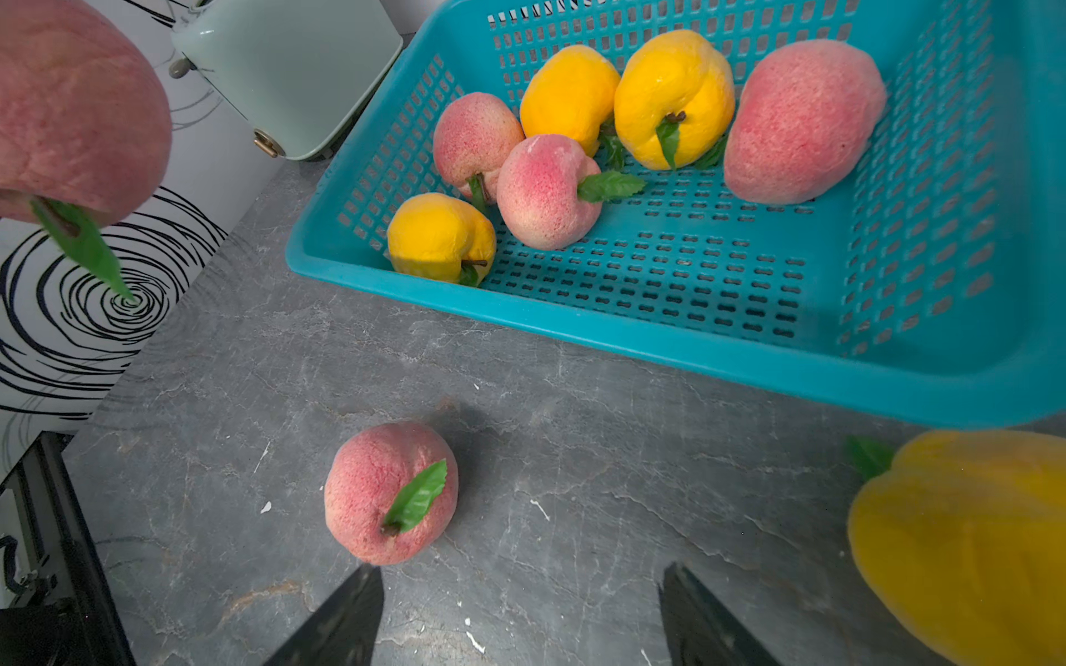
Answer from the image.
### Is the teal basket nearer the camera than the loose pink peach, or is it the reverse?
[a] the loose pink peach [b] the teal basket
[b] the teal basket

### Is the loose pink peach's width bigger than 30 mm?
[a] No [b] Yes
[b] Yes

